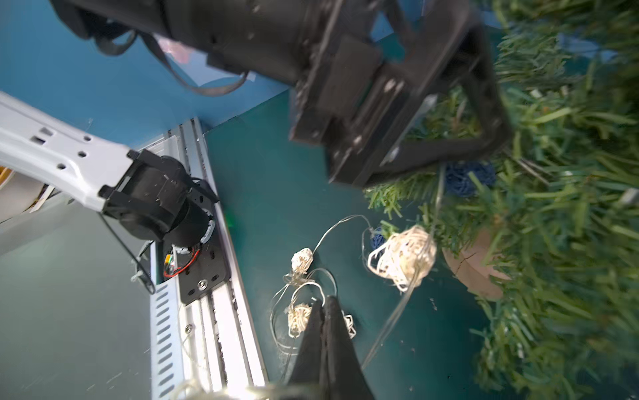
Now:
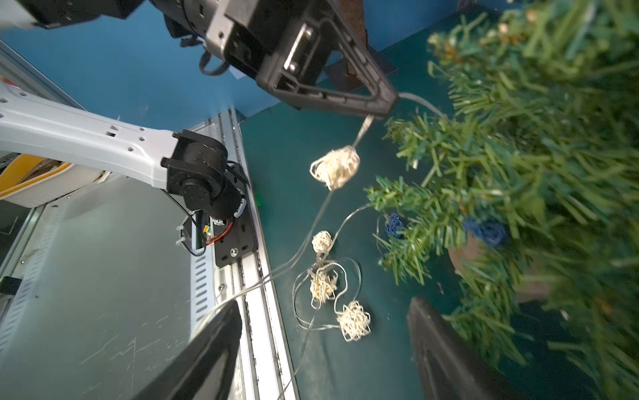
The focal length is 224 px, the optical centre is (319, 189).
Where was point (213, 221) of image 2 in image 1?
[176, 249]
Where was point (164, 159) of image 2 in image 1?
[104, 188]
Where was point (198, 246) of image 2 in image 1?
[159, 280]
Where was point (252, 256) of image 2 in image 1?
[224, 287]
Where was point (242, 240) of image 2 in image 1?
[209, 270]
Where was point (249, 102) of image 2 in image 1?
[216, 111]
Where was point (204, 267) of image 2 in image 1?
[166, 305]
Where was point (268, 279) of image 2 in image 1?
[244, 311]
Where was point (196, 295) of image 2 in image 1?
[158, 341]
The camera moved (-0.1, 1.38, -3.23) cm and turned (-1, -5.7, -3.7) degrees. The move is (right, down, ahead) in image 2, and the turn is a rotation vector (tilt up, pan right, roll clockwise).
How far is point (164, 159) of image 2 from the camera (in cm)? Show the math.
Same point in image 1: (104, 188)
Lens distortion: small
With the camera's turn undone = (104, 188) rotated by (1, 5.7, 3.7) degrees = (144, 172)
Shift in x = 144 - 164 = -20 px
Pixels from centre = 144 - 319 = -175 px
Depth = (focal length * move right - pixels from centre * move ahead) / shift = (224 * (-0.1) - (-175) * (-3.23)) / (-20) = (-22.4 - 565.25) / (-20) = -587.65 / (-20) = 29.4 cm
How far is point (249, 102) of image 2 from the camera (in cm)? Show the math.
Same point in image 1: (216, 111)
Lens distortion: small
With the camera's turn undone = (216, 111) rotated by (1, 5.7, 3.7) degrees = (246, 104)
Shift in x = 246 - 249 = -3 px, too small to triangulate
Depth ≈ 63.8 cm
